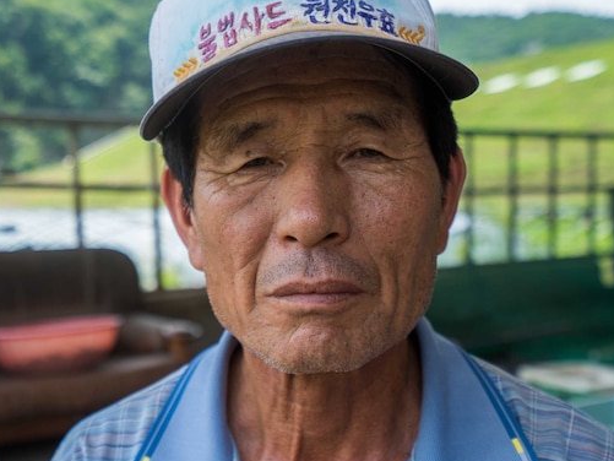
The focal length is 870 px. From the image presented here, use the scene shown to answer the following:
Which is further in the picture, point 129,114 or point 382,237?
point 129,114

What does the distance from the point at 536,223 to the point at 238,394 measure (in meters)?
4.19

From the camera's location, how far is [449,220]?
1006mm

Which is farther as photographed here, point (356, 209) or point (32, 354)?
point (32, 354)

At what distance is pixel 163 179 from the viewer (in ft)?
3.41

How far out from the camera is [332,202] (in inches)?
33.2

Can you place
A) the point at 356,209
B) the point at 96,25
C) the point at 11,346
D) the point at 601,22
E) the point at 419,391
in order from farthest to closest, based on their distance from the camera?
the point at 96,25
the point at 601,22
the point at 11,346
the point at 419,391
the point at 356,209

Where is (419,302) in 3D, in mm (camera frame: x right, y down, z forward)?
(117, 74, 902)

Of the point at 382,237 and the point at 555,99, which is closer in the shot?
the point at 382,237

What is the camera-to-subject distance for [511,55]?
4.57 m

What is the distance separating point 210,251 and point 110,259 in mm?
3785

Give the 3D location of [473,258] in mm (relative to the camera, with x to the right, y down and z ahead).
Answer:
(919, 152, 4805)

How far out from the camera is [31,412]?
12.0 ft

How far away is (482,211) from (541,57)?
89 centimetres

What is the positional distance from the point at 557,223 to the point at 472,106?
1105 mm

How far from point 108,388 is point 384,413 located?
299cm

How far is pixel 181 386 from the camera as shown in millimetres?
1034

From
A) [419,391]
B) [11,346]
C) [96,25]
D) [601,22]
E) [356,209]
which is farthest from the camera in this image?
[96,25]

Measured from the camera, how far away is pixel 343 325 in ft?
2.80

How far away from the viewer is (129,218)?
4911mm

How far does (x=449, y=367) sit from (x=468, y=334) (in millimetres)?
3812

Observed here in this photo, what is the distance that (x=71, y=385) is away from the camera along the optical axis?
3703 millimetres

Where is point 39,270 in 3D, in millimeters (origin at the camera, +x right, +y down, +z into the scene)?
(-1337, 199, 4303)
